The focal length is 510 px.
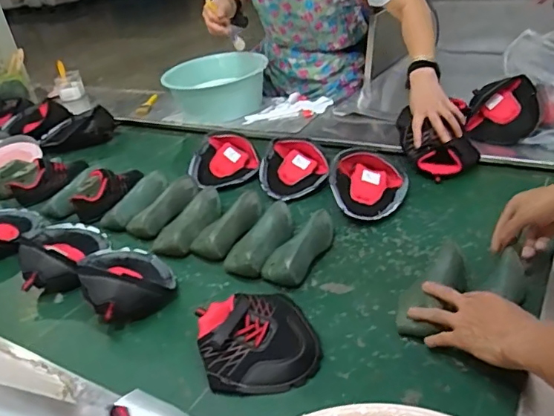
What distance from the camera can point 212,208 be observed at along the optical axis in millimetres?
1039

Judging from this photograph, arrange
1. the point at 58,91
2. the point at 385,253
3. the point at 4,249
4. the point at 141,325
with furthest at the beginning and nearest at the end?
the point at 58,91 > the point at 4,249 > the point at 385,253 > the point at 141,325

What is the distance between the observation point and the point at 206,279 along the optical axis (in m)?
0.894

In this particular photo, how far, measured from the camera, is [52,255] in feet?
2.964

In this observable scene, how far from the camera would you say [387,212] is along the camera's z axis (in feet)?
3.241

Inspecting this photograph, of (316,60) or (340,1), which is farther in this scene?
(316,60)

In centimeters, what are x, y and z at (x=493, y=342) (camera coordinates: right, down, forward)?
(24.5, 15.3, 58.0)

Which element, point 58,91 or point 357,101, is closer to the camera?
point 357,101

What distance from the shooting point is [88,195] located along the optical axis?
43.58 inches

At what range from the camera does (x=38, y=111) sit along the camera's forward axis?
1736 millimetres

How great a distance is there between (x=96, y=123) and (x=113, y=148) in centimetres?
9.8

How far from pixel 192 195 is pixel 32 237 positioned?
31.8 centimetres

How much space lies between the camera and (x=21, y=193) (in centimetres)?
126.4

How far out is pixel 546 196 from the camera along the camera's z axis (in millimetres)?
715

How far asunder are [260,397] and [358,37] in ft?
3.850

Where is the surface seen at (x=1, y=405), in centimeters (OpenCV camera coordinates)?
(-34.5, 24.7, 64.2)

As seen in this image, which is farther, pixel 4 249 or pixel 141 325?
pixel 4 249

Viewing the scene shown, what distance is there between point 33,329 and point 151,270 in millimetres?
213

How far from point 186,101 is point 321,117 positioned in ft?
1.292

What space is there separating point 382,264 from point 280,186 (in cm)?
35.0

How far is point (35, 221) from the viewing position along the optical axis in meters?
1.150

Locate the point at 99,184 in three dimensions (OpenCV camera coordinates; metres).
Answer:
(-0.389, -0.051, 1.125)

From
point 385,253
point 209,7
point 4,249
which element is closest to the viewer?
point 385,253
